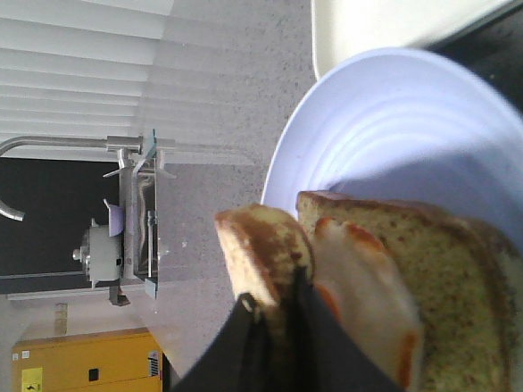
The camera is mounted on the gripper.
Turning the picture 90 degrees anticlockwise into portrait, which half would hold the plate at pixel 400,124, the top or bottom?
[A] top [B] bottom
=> A
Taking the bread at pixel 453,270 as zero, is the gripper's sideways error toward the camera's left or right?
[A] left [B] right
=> A
